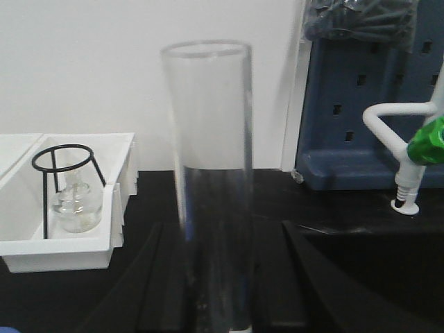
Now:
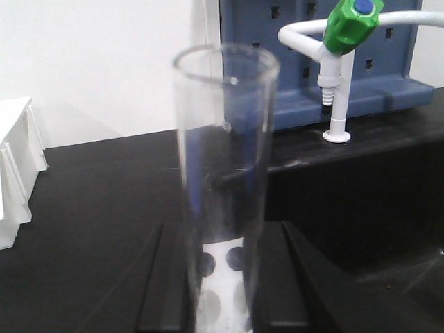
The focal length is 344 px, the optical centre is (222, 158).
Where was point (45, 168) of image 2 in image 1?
[135, 193]
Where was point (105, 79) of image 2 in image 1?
hidden
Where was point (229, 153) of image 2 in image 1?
moved
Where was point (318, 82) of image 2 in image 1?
[395, 178]
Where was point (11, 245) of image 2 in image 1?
[107, 267]
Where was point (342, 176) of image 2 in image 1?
[404, 250]
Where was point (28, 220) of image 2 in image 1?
[121, 244]
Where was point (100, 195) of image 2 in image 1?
hidden
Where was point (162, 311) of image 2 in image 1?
on the gripper
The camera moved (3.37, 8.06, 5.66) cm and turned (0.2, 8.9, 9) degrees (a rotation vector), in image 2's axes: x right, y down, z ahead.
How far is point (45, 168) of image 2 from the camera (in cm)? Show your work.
Same point in image 1: (135, 193)
Lens distortion: small
Without the rotation = (135, 193) rotated by (-0.2, -8.9, -9) degrees = (83, 214)
Disparity in y = 214 - 168 = 46 px
Pixels from centre = 214 - 158 = 56 px
Depth = (focal length · move down - pixels from centre · move ahead) / disparity = (344 · 8.06 - 56 · 5.66) / 46 = (2772.64 - 316.96) / 46 = 2455.68 / 46 = 53.4 cm
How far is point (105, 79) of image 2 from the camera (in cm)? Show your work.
Same point in image 1: hidden, so can't triangulate
Depth ≈ 59.0 cm
